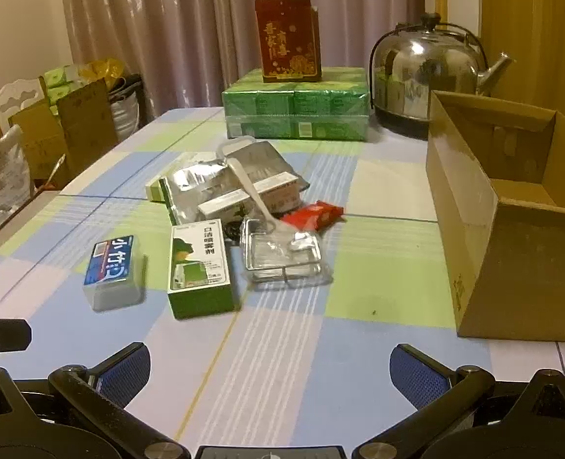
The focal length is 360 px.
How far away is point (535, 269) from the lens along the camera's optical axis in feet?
0.67

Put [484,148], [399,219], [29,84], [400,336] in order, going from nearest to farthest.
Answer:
[400,336], [399,219], [484,148], [29,84]

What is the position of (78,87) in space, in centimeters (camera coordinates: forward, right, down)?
(126.6, -83.6, -60.6)

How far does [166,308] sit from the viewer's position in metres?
0.32

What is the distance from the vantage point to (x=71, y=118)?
43.06 inches

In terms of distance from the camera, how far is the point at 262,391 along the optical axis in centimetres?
24.4

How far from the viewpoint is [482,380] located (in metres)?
0.07

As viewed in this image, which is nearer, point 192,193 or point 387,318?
point 387,318

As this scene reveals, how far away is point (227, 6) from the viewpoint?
1364 millimetres

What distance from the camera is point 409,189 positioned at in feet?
1.54

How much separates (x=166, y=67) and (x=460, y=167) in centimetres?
168.0

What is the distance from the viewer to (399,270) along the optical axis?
1.122 feet

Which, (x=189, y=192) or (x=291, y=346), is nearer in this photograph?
(x=291, y=346)

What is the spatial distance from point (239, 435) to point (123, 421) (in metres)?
0.18

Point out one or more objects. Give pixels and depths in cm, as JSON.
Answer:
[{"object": "blue label", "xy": [110, 269], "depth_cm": 31.8}, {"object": "green medicine box", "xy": [199, 269], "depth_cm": 31.0}, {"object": "white spoon", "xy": [256, 195], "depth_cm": 41.0}, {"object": "open cardboard box", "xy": [529, 234], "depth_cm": 19.2}, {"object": "silver foil pouch", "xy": [194, 188], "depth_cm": 41.9}, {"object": "red carton", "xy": [288, 39], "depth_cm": 58.5}]

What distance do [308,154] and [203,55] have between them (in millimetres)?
1217

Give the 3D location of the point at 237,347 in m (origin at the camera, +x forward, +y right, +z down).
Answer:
(0.278, -0.035, 0.093)

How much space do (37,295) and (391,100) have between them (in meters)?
0.65
